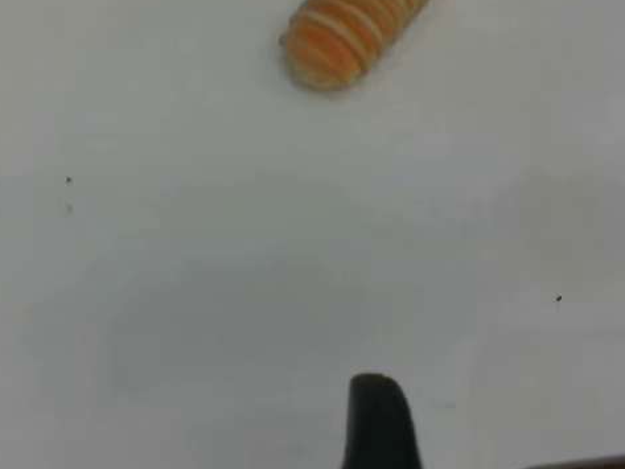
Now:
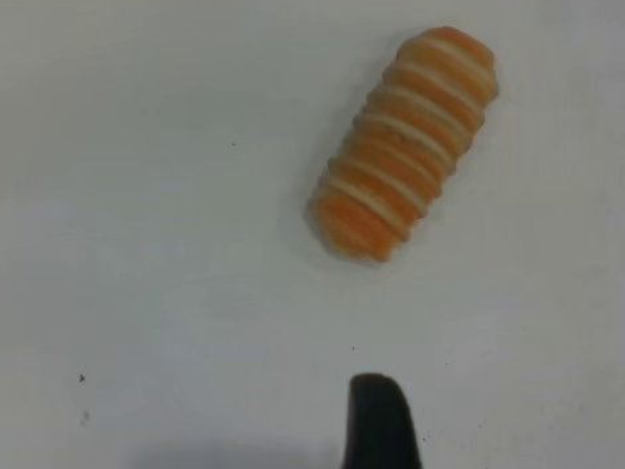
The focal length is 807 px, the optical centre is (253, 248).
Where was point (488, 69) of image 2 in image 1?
out of view
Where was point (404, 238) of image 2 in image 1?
[366, 70]
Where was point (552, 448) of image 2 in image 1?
[498, 245]
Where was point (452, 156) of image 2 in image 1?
[409, 6]
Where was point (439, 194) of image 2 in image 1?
[397, 38]
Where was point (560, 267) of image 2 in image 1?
[506, 106]
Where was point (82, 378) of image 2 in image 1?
[69, 179]
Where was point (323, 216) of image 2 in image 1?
[294, 42]
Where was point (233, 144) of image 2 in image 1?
[218, 7]
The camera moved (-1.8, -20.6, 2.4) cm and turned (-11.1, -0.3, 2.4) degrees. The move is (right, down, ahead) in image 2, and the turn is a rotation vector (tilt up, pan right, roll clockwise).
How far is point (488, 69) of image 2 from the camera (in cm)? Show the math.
In image 1: out of view, so can't triangulate
Depth ≈ 46.9 cm
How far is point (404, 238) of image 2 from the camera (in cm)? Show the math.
In image 1: (366, 70)
Lens distortion: small
Without the rotation = (366, 70) rotated by (11.1, 0.3, -2.4) degrees = (366, -109)
Parallax in y = -109 - 238 = -347 px
Pixels from centre = -109 - 248 = -357 px
Depth = (focal length · move down - pixels from centre · move ahead) / parallax = (807 · (-20.6) - (-357) · 2.4) / (-347) = (-16624.2 - (-856.8)) / (-347) = -15767.4 / (-347) = 45.4 cm
